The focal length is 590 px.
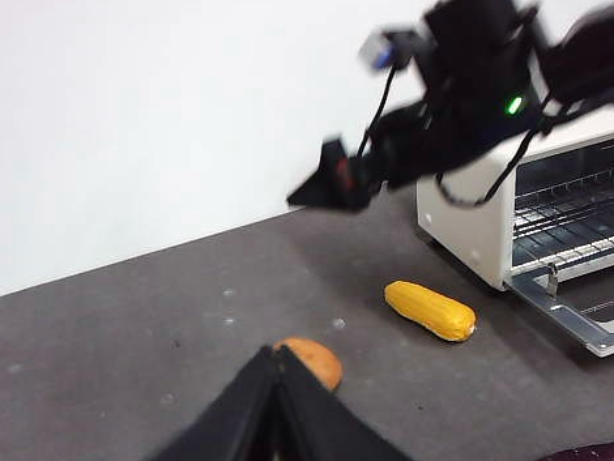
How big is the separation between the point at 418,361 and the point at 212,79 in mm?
524

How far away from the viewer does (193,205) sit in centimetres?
99.4

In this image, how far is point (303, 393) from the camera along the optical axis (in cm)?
10.2

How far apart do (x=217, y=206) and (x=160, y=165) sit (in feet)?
0.41

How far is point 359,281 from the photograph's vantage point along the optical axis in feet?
2.74

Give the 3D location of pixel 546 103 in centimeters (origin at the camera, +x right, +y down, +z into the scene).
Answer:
(17.6, -9.3, 45.3)

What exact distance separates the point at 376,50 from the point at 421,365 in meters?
0.35

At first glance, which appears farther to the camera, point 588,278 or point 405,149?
point 588,278

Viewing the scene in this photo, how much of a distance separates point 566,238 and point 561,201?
0.273ft

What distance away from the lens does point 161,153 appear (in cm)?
93.3

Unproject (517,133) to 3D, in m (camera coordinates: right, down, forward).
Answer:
(0.164, -0.075, 0.476)

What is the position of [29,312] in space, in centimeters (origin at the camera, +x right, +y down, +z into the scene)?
(-41.8, 12.4, 87.2)

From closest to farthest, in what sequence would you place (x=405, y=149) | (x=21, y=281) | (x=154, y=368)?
(x=405, y=149) < (x=154, y=368) < (x=21, y=281)

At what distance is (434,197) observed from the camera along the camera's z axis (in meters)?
0.83

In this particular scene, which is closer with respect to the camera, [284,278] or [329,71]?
[284,278]

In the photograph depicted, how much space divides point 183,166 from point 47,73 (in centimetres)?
24.1

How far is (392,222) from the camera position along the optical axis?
3.184 feet

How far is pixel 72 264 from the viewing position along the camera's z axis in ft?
3.12

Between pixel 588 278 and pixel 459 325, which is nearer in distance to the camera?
pixel 459 325

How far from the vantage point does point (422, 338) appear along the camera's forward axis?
713 mm

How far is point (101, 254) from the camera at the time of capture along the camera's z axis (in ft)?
3.16

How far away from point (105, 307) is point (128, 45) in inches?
15.04

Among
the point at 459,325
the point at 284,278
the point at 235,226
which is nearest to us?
the point at 459,325
